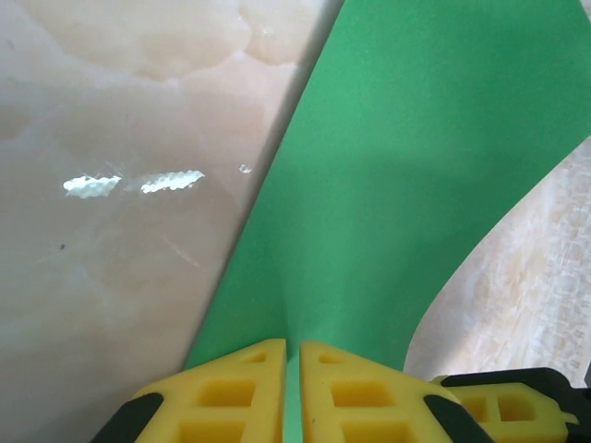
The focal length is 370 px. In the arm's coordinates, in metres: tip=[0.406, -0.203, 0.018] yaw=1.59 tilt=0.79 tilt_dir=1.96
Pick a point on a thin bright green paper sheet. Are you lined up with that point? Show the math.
Thin bright green paper sheet: at (440, 106)
Going straight down, the gripper lands at: (282, 350)
Offset right in the picture ≈ 0.053 m
Offset up in the picture ≈ 0.066 m
Picture right, in the arm's axes = (cos(yaw), sin(yaw)) = (cos(1.59), sin(1.59)) = (-0.019, 1.000)
Picture up, in the arm's axes = (-sin(yaw), cos(yaw)) = (-1.000, -0.019)
Move = offset right × picture right + offset up × picture up = 0.053 × (-0.019, 1.000) + 0.066 × (-1.000, -0.019) = (-0.067, 0.052) m
New position = tip + move = (0.406, -0.203) + (-0.067, 0.052) = (0.339, -0.151) m
Length of the move = √((-0.067)² + 0.052²) = 0.085 m
Lined up (within 0.02 m)? 0.085 ≥ 0.02, so no
